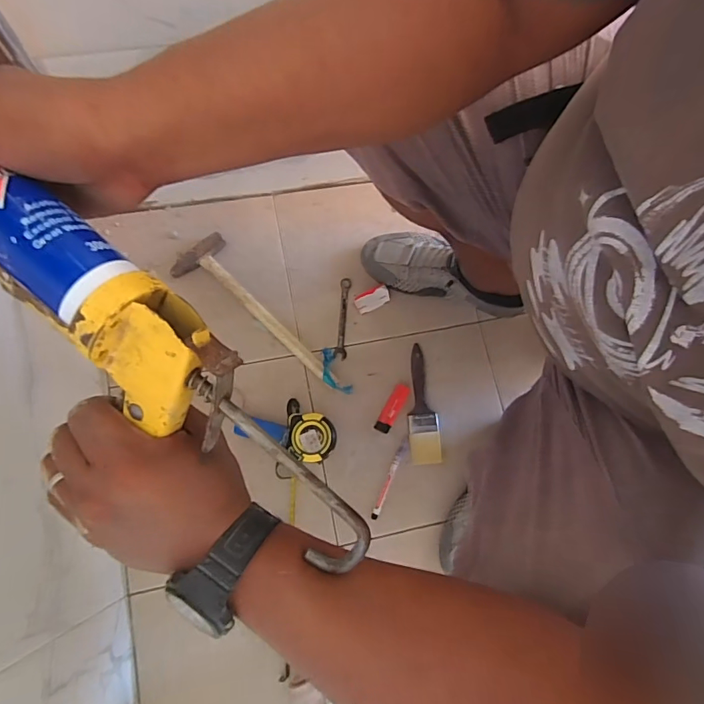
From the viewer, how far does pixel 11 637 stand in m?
0.404

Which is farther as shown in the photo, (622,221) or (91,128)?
(622,221)

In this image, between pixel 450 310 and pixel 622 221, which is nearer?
pixel 622 221

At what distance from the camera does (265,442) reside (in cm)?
23.7

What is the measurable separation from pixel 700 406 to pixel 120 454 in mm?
289

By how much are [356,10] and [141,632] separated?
2.424ft

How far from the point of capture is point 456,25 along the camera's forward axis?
257 millimetres

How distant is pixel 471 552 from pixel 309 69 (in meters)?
0.341

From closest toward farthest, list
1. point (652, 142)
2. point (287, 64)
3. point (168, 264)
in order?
point (652, 142) → point (287, 64) → point (168, 264)

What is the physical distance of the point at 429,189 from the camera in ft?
1.570

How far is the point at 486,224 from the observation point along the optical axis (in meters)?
0.503

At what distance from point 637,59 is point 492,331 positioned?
595 mm

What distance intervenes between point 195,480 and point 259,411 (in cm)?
46.7

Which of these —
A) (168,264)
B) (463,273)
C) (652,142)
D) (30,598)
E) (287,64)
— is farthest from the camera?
(168,264)

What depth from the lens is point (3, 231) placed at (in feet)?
0.744

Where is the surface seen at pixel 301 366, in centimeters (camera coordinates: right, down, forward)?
(-8.0, 2.4, 74.5)

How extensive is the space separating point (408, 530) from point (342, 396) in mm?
229

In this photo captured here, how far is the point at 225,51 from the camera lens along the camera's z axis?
253mm

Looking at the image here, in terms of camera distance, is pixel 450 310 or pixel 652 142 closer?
pixel 652 142

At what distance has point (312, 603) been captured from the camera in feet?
0.813

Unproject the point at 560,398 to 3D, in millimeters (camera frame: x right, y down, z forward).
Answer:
(178, 41, 394)

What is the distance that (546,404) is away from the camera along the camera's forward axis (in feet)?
1.332

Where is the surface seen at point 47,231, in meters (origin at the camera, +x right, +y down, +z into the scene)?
(-0.148, -0.058, 0.229)
